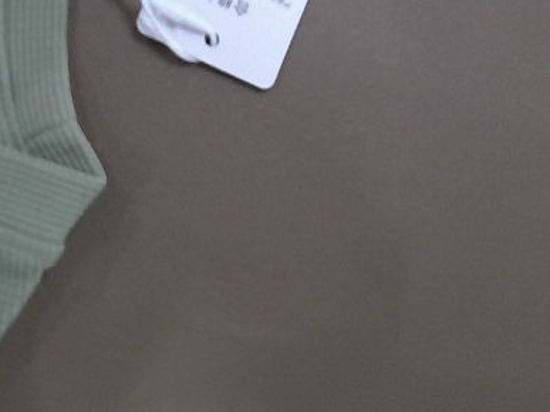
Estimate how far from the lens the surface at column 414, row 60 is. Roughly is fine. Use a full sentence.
In this image, the depth of the surface at column 414, row 60 is roughly 19 cm.

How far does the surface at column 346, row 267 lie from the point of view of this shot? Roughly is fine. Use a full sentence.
The surface at column 346, row 267 appears at a camera distance of 19 cm.

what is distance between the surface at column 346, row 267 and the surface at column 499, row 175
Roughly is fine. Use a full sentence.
In the real scene, the surface at column 346, row 267 and the surface at column 499, row 175 are separated by 5 cm, point to point.

